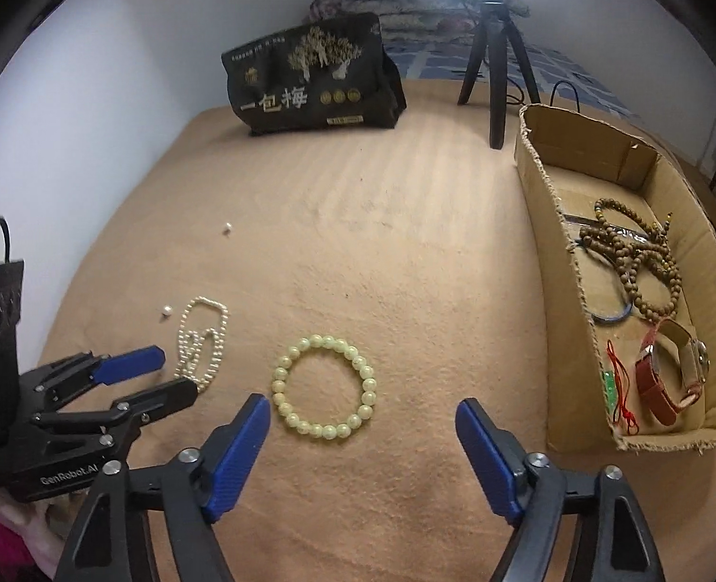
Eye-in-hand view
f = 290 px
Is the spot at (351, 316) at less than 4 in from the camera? No.
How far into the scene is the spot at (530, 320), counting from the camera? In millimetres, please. 152
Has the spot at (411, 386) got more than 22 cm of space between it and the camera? No.
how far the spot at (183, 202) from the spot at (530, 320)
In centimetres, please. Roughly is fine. 39
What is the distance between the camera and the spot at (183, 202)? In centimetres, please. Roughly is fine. 32
